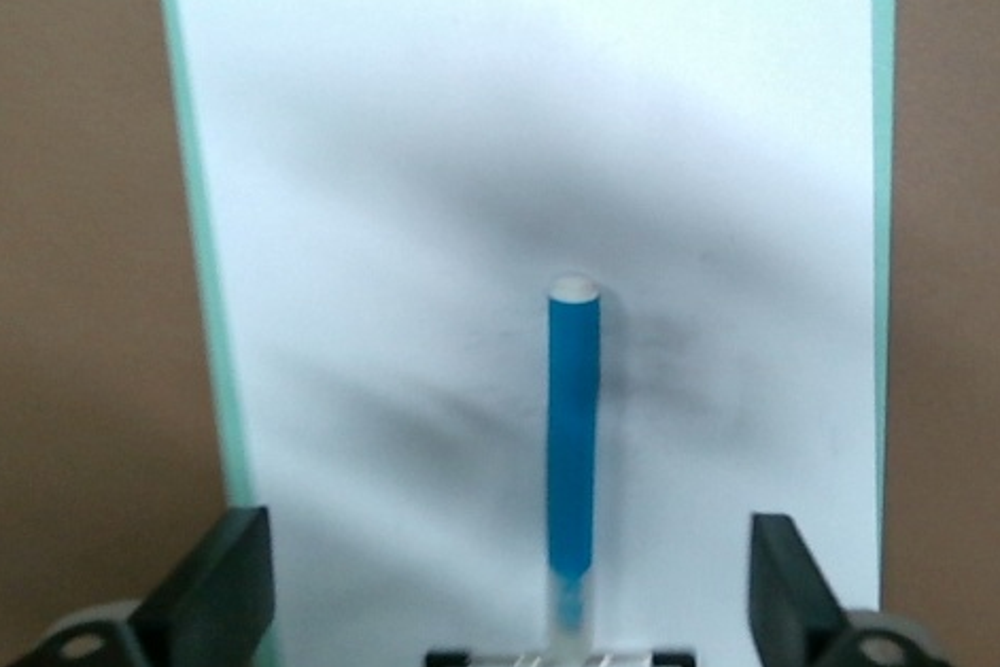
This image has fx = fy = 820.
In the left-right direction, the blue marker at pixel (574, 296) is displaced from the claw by 0.012 m right.
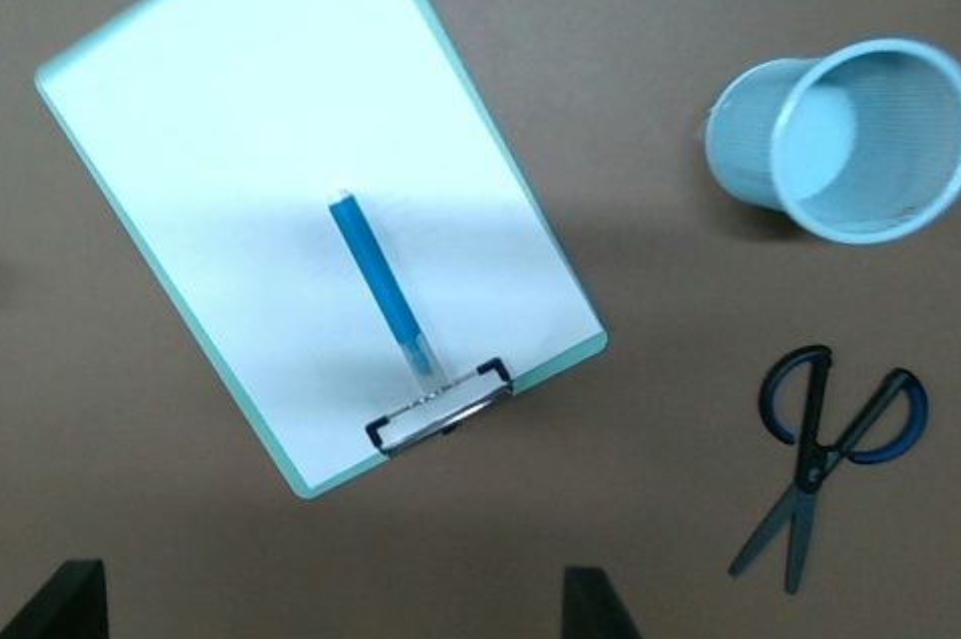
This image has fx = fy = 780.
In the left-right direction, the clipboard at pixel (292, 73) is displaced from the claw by 0.044 m left.
